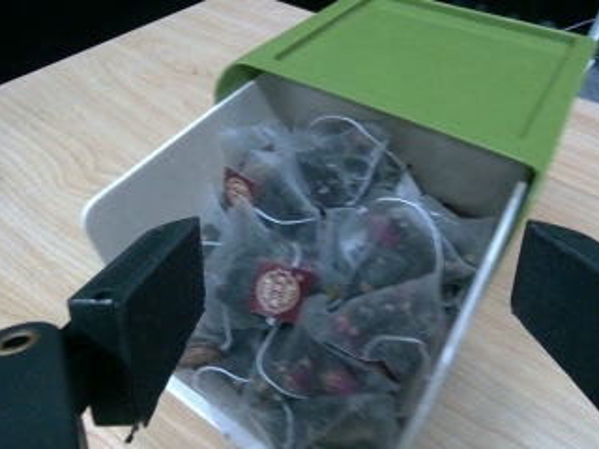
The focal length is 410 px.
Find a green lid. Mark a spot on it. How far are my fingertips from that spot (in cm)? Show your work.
Where the fingertips would meet: at (349, 248), depth ≈ 11.2 cm
Green lid: at (470, 72), depth ≈ 19.2 cm
Forward = object depth − fingertip depth = 19.2 − 11.2 = 8.0 cm
Right of the fingertips ≈ 6.4 cm
Down from the fingertips ≈ -7.9 cm
Straight-line distance = √(forward² + right² + down²) = √(8.0² + 6.4² + (-7.9)²) = 12.9 cm
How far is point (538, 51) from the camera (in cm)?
20.6
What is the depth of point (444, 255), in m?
0.16
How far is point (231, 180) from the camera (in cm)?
17.8
